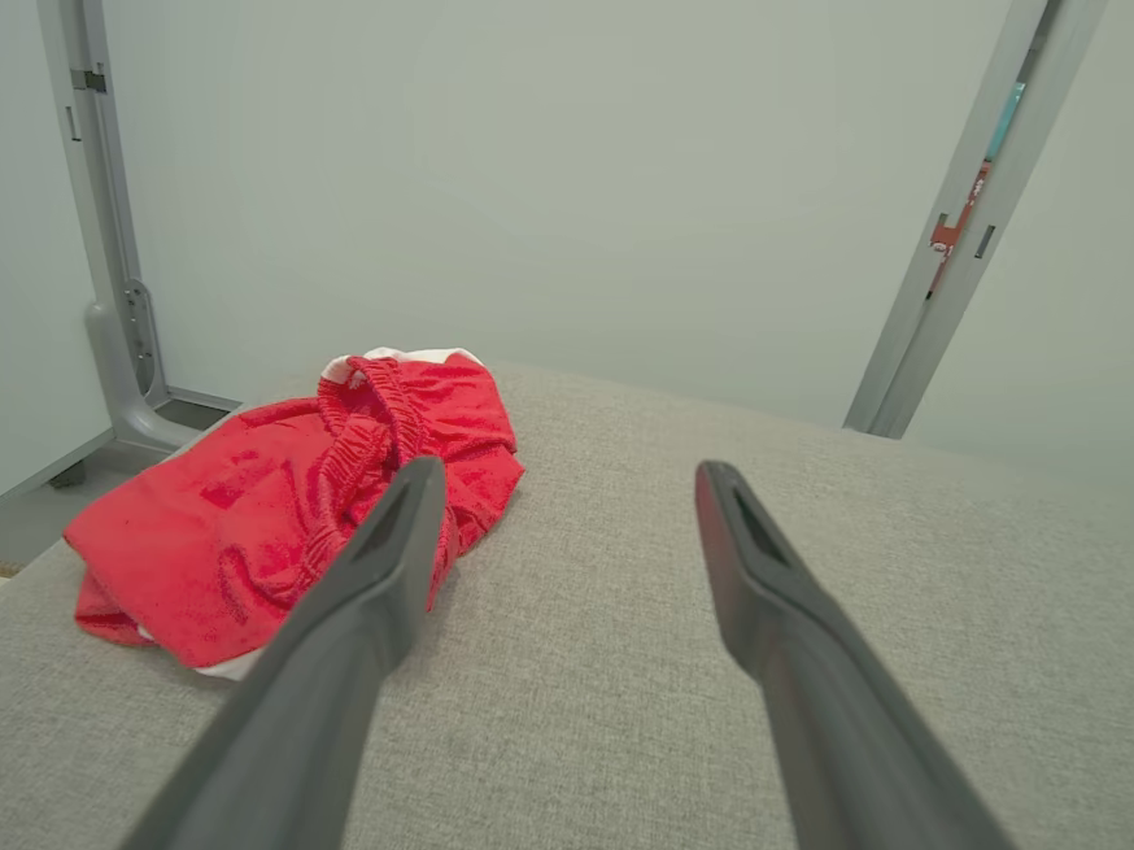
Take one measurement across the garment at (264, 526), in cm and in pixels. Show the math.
True span ≈ 20.2 cm
Edges: (79, 596), (513, 433)
Span in pixels = √((513 − 79)² + (596 − 433)²) = 464 px
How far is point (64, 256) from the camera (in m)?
0.704
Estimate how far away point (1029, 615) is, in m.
0.303
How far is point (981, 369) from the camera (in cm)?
72.3
